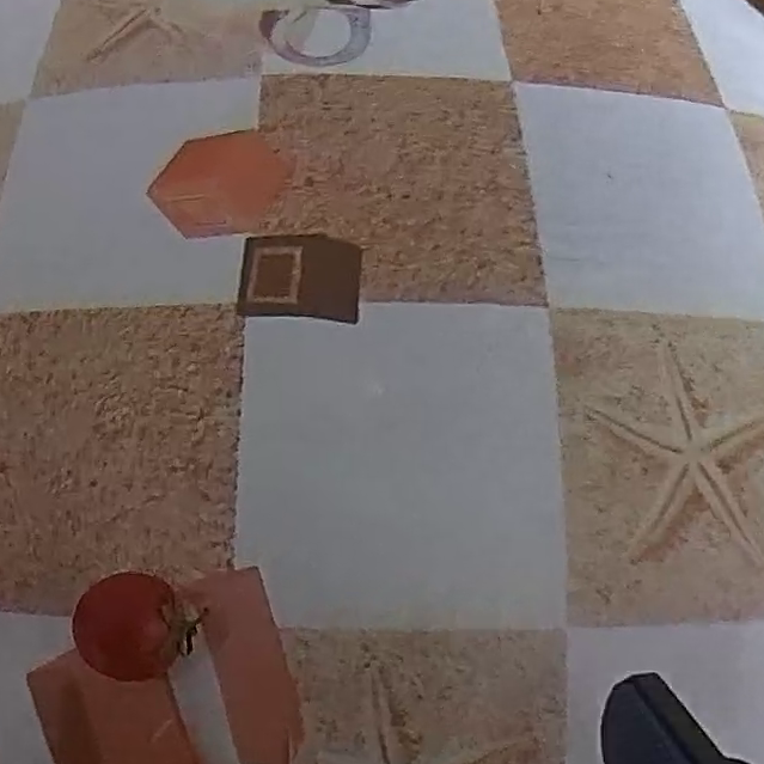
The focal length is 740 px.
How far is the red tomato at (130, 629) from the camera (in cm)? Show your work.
Actual size ≈ 1.9 cm
Opposite edges: (103, 579), (156, 676)
Apparent size = sqrt((156 - 103)^2 + (676 - 579)^2) = 111 px
Distance from the camera = focal length * actual size / apparent size = 740 * 1.9 / 111 = 12.7 cm
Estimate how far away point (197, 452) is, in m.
0.144
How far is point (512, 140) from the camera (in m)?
0.156
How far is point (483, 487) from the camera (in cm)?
13.7
